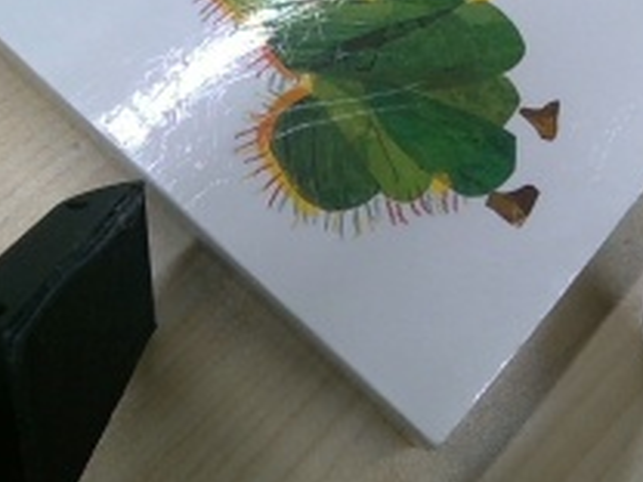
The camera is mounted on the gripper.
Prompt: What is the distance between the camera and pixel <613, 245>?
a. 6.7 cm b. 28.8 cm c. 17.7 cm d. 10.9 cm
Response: d

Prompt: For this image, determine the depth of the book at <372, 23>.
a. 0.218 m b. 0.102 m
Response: b

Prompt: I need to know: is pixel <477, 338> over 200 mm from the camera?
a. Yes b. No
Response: b

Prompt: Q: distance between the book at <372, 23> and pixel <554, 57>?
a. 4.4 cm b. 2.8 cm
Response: b

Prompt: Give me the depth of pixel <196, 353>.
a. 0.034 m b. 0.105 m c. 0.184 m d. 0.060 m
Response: b

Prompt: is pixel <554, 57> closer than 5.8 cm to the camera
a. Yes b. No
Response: b

